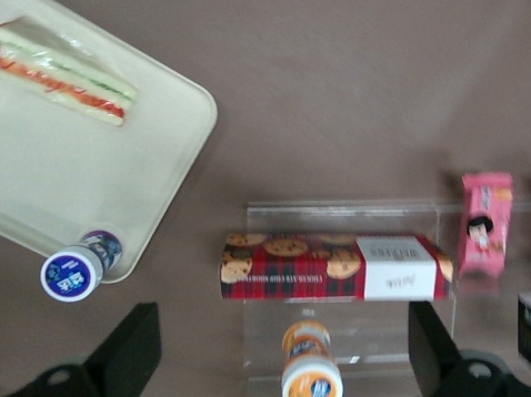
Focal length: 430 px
The true width of the pink packet near 489,191 is 53 millimeters.
By my estimate, the pink packet near 489,191 is 483 millimeters from the camera.
The actual length of the pink packet near 489,191 is close to 114 millimeters.
